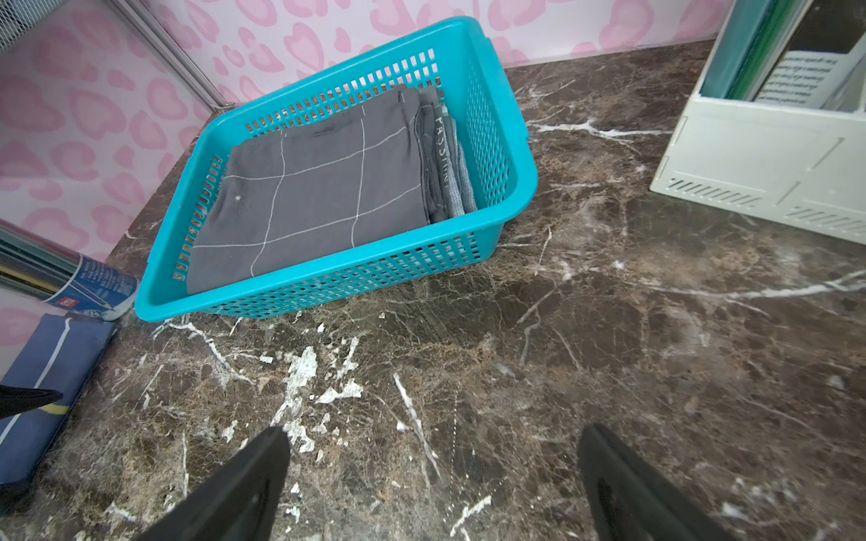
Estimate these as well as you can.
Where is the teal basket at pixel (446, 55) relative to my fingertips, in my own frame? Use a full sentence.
I can touch the teal basket with my fingertips by moving 0.6 inches to the right, 5.5 inches up and 13.6 inches forward.
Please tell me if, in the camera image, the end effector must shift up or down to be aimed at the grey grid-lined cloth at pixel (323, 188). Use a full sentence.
Going by the hand-eye camera, the hand must shift toward the grey grid-lined cloth at pixel (323, 188) up.
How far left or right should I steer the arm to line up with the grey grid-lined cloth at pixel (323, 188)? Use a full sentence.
The left/right gap between the gripper fingers and the grey grid-lined cloth at pixel (323, 188) measures 4.4 inches to the left.
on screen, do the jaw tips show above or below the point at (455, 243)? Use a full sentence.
In the picture, the jaw tips are below the point at (455, 243).
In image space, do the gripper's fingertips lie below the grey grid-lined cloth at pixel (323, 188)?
Yes.
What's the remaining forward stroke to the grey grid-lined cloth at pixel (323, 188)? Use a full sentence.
Along the tool axis, the grey grid-lined cloth at pixel (323, 188) sits beyond the tool tip by 9.8 inches.
